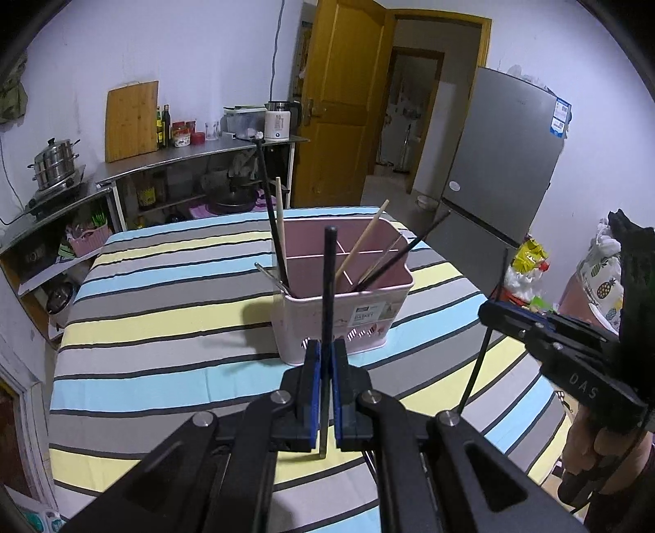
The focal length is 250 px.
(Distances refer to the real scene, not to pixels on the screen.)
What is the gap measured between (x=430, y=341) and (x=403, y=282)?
0.118 meters

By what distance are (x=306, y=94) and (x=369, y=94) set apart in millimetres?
627

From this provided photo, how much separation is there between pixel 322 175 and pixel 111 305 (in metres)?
1.690

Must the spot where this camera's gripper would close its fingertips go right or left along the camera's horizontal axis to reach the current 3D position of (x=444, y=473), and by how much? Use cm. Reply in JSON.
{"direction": "right", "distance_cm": 3.4}

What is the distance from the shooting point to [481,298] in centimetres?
41.2

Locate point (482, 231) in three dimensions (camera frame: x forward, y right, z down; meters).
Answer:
(1.036, 0.774, -0.247)

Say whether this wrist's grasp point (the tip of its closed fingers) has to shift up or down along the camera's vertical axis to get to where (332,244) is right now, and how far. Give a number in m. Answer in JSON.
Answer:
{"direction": "up", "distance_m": 0.047}

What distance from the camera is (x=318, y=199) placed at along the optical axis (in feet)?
6.079

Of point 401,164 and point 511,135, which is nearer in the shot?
point 511,135

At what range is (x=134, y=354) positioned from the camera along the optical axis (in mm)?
246

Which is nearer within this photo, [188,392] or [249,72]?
[188,392]

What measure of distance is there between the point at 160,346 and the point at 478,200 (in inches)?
51.10

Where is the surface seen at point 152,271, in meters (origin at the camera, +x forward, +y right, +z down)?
(0.360, -0.293, -0.017)

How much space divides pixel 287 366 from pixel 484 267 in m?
1.203

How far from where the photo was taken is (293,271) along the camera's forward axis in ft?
0.833

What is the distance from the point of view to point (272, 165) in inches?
61.35

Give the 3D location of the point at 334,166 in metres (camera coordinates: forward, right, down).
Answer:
(1.768, 0.081, -0.868)

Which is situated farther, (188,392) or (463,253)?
(463,253)

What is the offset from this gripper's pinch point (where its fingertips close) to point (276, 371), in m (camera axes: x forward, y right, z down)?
(0.146, -0.055, 0.069)

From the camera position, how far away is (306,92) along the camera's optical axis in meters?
1.218

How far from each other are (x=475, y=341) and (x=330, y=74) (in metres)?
1.683

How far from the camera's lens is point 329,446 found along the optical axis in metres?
0.218

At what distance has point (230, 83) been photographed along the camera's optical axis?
44.80 inches

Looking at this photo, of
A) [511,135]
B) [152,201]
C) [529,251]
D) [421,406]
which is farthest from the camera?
[152,201]

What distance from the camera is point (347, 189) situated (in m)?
2.051

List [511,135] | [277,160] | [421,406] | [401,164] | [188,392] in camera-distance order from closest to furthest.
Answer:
[188,392]
[421,406]
[511,135]
[277,160]
[401,164]

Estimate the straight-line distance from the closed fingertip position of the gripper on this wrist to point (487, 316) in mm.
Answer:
117
